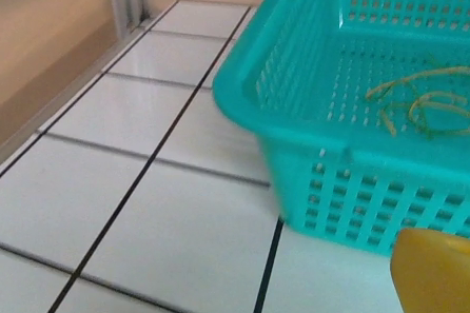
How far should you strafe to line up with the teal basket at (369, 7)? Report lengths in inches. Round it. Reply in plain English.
8 inches to the right or so.
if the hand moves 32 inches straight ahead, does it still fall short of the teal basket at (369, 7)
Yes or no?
no
